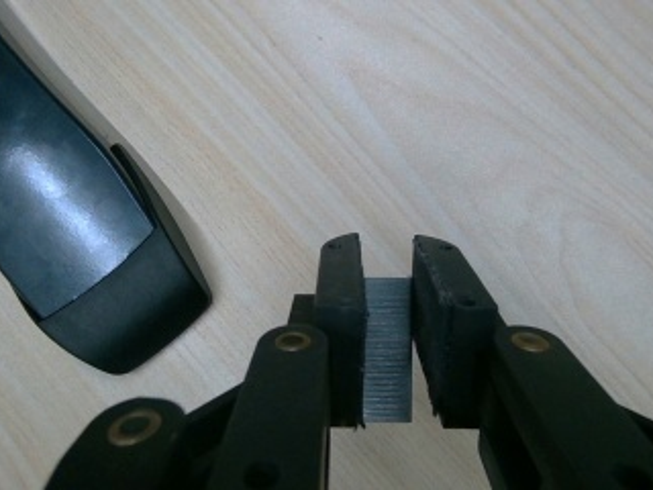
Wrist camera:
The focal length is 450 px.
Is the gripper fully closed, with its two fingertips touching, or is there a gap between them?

The gripper is partly open, with a gap between its two fingertips.

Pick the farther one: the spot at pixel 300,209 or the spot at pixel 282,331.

Of the pair the spot at pixel 300,209 and the spot at pixel 282,331, the one farther out is the spot at pixel 300,209.

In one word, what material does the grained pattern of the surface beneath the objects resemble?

Wood

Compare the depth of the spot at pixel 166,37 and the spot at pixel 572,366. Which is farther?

Of the spot at pixel 166,37 and the spot at pixel 572,366, the camera is farther from the spot at pixel 166,37.

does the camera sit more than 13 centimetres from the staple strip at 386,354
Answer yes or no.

no

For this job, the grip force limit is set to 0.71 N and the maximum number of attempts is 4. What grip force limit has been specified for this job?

0.71 N

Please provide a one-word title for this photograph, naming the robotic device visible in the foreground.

Gripper

